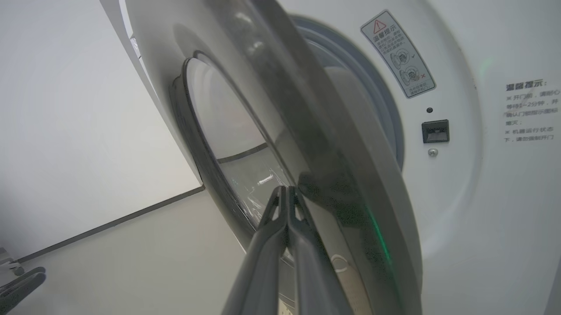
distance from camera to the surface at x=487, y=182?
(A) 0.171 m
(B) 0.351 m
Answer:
(A) 0.171 m
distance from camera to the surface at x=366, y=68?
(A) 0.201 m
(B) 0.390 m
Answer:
(A) 0.201 m
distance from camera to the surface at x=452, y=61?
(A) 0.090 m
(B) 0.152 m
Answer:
(B) 0.152 m
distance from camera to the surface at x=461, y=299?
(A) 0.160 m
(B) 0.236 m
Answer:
(B) 0.236 m
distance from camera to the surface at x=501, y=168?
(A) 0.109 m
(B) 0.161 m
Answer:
(B) 0.161 m
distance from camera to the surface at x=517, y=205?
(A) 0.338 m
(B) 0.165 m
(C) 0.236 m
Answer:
(B) 0.165 m
